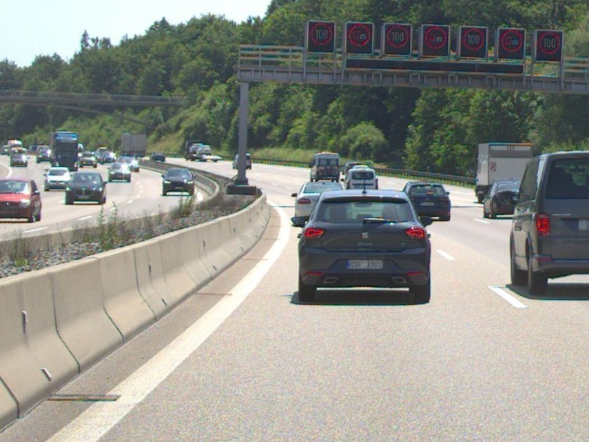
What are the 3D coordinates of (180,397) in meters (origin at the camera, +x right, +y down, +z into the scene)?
(-0.80, 1.23, 16.58)

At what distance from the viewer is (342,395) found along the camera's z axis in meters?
16.9

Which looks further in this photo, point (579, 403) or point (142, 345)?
point (142, 345)

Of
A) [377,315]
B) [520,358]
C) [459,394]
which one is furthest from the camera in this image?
[377,315]

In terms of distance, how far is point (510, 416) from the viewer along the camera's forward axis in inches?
606

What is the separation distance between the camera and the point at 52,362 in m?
16.6

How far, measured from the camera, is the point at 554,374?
61.3ft

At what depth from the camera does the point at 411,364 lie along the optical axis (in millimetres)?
19696

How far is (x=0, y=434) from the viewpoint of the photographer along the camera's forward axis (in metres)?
13.7

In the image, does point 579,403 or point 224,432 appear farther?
point 579,403

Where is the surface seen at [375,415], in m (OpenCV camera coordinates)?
(0.52, 1.25, 15.32)

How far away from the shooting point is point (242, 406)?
16.0 meters

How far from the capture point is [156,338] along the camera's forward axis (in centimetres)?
2266

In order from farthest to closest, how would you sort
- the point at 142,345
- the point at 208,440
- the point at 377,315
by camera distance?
1. the point at 377,315
2. the point at 142,345
3. the point at 208,440

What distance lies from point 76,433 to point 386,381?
14.1ft

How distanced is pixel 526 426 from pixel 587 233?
51.6 ft

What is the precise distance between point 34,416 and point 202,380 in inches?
124

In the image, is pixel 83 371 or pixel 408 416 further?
pixel 83 371

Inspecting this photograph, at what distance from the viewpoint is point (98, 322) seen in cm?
2014

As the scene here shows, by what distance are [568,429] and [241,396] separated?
9.93 feet

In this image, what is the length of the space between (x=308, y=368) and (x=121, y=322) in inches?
122

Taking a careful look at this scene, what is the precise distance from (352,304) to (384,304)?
396 mm

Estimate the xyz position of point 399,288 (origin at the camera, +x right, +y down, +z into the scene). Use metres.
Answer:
(1.29, 0.83, 28.97)
